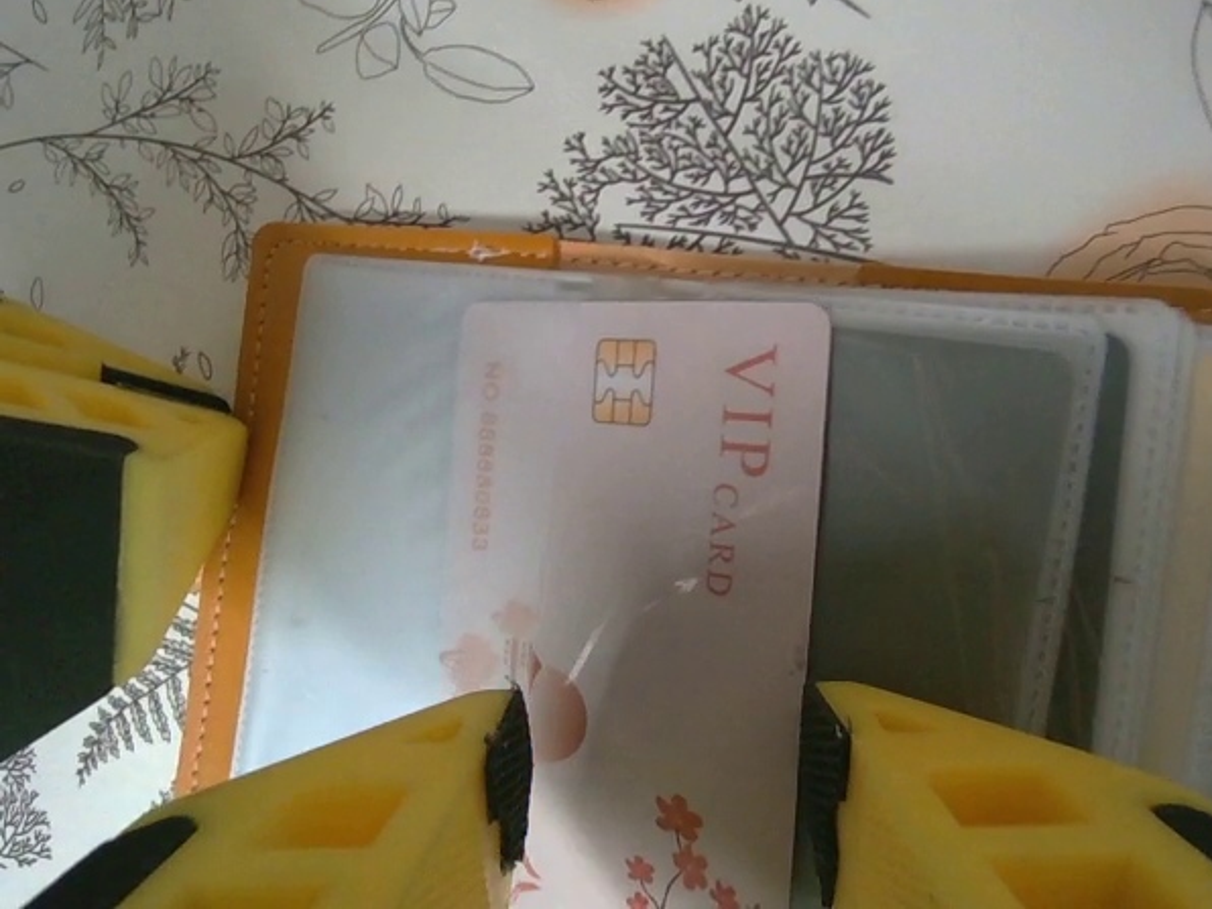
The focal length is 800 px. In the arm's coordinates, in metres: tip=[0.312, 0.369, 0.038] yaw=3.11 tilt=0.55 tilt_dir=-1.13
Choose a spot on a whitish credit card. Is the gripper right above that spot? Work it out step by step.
Whitish credit card: pixel (651, 523)
Where the gripper would land: (686, 698)
Offset right in the image ≈ -0.005 m
Offset up in the image ≈ 0.023 m
Image right, in the arm's axes = (cos(yaw), sin(yaw)) = (cos(3.11), sin(3.11)) = (-1.000, 0.032)
Image up, in the arm's axes = (-sin(yaw), cos(yaw)) = (-0.032, -1.000)
Move = offset right · image right + offset up · image up = -0.005 · (-1.000, 0.032) + 0.023 · (-0.032, -1.000) = (0.004, -0.023) m
New position = tip + move = (0.312, 0.369) + (0.004, -0.023) = (0.316, 0.346) m
Length of the move = √(0.004² + (-0.023)²) = 0.023 m
Lined up (within 0.02 m)? 0.023 ≥ 0.02, so no
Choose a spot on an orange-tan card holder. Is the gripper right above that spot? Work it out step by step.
Orange-tan card holder: pixel (265, 442)
Where the gripper would land: (686, 698)
Offset right in the image ≈ -0.076 m
Offset up in the image ≈ 0.036 m
Image right, in the arm's axes = (cos(yaw), sin(yaw)) = (cos(3.11), sin(3.11)) = (-1.000, 0.032)
Image up, in the arm's axes = (-sin(yaw), cos(yaw)) = (-0.032, -1.000)
Move = offset right · image right + offset up · image up = -0.076 · (-1.000, 0.032) + 0.036 · (-0.032, -1.000) = (0.075, -0.038) m
New position = tip + move = (0.312, 0.369) + (0.075, -0.038) = (0.387, 0.331) m
Length of the move = √(0.075² + (-0.038)²) = 0.084 m
Lined up (within 0.02 m)? 0.084 ≥ 0.02, so no
